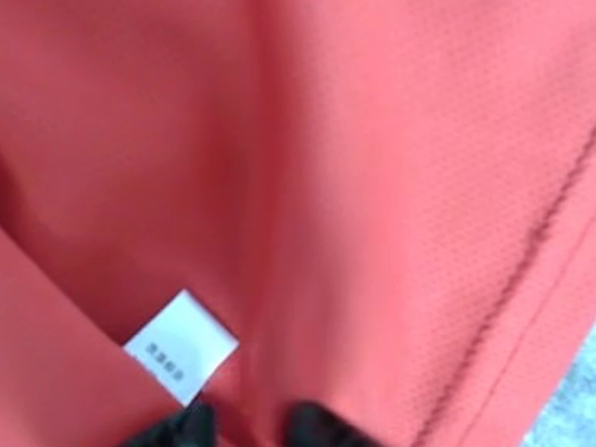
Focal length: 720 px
(1) width of the small white tag?
A: 2.6 centimetres
B: 1.4 centimetres
Solution: B
(2) What distance is the small white tag from the camera at?
A: 24.8 centimetres
B: 12.8 centimetres
Solution: B
